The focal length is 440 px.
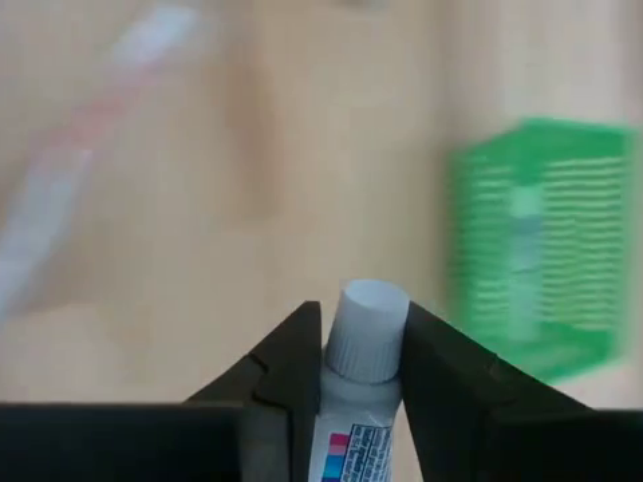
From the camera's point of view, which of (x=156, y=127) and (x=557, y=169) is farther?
(x=557, y=169)

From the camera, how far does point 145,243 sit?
19.2 centimetres

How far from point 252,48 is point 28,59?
0.300 feet

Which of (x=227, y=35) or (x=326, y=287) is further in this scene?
(x=326, y=287)

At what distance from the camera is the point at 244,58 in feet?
0.67

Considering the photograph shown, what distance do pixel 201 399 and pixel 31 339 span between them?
0.15 m

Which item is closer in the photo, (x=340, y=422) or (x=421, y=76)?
(x=340, y=422)

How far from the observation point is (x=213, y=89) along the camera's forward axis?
0.20 meters

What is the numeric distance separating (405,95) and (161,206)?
5.85 inches

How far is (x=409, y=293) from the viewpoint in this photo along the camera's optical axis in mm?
265

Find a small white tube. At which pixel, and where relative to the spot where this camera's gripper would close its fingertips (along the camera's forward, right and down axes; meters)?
[361,429], offset (-0.020, -0.003, 0.020)

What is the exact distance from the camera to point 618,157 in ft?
0.89

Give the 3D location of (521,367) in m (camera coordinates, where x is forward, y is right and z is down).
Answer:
(0.251, 0.117, 0.074)

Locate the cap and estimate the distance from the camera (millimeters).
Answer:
(363, 322), 86 millimeters

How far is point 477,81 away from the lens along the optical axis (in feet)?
0.90

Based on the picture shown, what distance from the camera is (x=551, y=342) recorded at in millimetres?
277

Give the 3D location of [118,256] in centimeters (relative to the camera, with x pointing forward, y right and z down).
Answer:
(18.8, -8.7, 0.7)

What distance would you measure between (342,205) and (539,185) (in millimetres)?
148

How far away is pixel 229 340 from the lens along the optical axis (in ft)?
0.70
